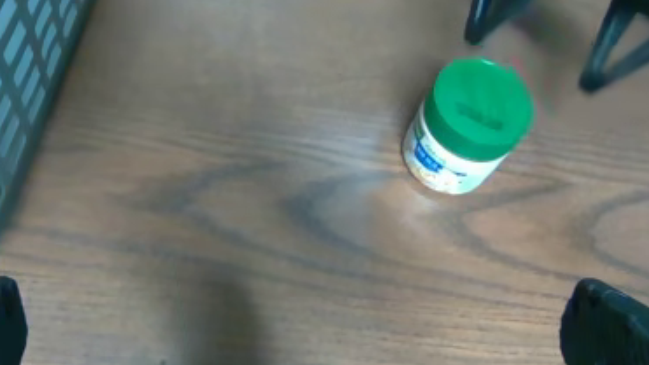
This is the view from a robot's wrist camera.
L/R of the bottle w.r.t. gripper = Right.
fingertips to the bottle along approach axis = 0.23 m.
